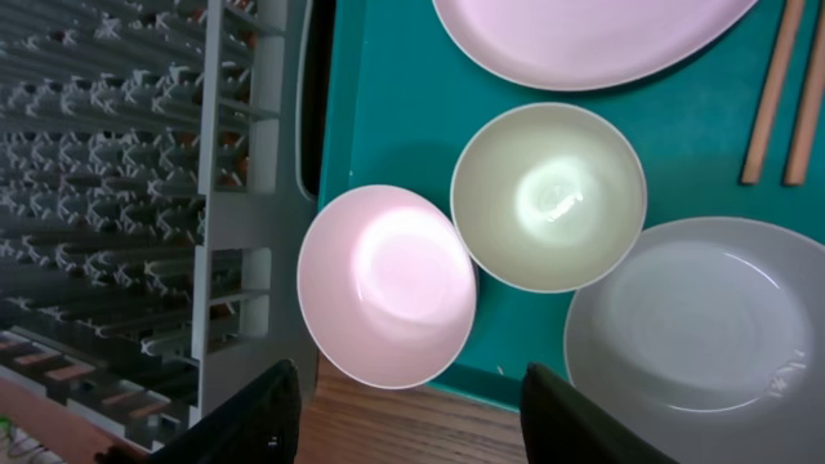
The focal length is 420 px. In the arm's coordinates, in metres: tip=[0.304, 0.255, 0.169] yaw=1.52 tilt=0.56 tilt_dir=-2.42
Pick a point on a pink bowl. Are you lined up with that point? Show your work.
Pink bowl: at (384, 266)
Spot straight below the gripper: (525, 278)
Offset right in the picture ~ -0.097 m
Offset up in the picture ~ 0.002 m
Picture right, in the arm's axes = (cos(yaw), sin(yaw)) = (cos(1.52), sin(1.52)) = (0.051, 0.999)
Picture up, in the arm's axes = (-sin(yaw), cos(yaw)) = (-0.999, 0.051)
Move = offset right * picture right + offset up * picture up = -0.097 * (0.051, 0.999) + 0.002 * (-0.999, 0.051) = (-0.007, -0.097) m
New position = tip + move = (0.304, 0.255) + (-0.007, -0.097) = (0.297, 0.158) m
Distance to move = sqrt((-0.007)**2 + (-0.097)**2) = 0.097 m
Lined up (within 0.02 m)? 0.097 >= 0.02, so no
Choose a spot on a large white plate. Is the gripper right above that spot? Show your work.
Large white plate: at (551, 44)
Spot straight below the gripper: (525, 278)
Offset right in the picture ~ 0.013 m
Offset up in the picture ~ 0.139 m
Picture right, in the arm's axes = (cos(yaw), sin(yaw)) = (cos(1.52), sin(1.52)) = (0.051, 0.999)
Picture up, in the arm's axes = (-sin(yaw), cos(yaw)) = (-0.999, 0.051)
Move = offset right * picture right + offset up * picture up = 0.013 * (0.051, 0.999) + 0.139 * (-0.999, 0.051) = (-0.138, 0.020) m
New position = tip + move = (0.304, 0.255) + (-0.138, 0.020) = (0.166, 0.275) m
Distance to move = sqrt((-0.138)**2 + 0.020**2) = 0.139 m
Lined up (within 0.02 m)? 0.139 >= 0.02, so no
